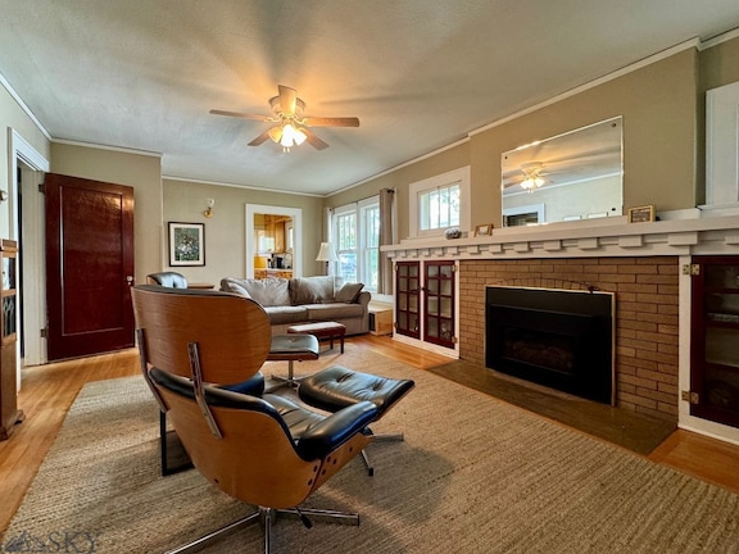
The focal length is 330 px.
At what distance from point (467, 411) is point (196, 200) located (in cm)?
545

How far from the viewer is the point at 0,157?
2447mm

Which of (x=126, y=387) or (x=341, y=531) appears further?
(x=126, y=387)

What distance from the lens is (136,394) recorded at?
2685 millimetres

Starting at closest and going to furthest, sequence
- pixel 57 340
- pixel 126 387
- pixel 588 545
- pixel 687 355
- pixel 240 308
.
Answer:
pixel 240 308
pixel 588 545
pixel 687 355
pixel 126 387
pixel 57 340

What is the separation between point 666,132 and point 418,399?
8.56ft

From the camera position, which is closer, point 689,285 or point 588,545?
point 588,545

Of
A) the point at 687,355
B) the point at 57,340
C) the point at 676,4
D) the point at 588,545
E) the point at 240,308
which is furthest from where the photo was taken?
the point at 57,340

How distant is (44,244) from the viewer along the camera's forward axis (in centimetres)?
339

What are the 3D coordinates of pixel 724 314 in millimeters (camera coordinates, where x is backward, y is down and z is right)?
(-2170, 233, 2207)

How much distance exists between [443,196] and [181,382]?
3902mm

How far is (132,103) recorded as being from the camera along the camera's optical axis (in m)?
2.90

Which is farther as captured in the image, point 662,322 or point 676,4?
point 662,322

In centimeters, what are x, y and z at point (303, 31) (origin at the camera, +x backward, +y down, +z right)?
(-201, -153, -41)

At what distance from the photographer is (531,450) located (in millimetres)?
1973

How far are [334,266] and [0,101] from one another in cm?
490

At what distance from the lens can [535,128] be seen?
313 cm

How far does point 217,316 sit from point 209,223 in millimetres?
5635

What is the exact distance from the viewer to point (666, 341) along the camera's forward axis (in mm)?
2367

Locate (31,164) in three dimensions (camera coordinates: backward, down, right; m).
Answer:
(-3.11, -1.11, -3.34)

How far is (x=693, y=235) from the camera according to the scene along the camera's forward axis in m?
2.17

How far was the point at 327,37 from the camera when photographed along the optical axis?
81.7 inches

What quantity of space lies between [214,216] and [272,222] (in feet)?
11.9
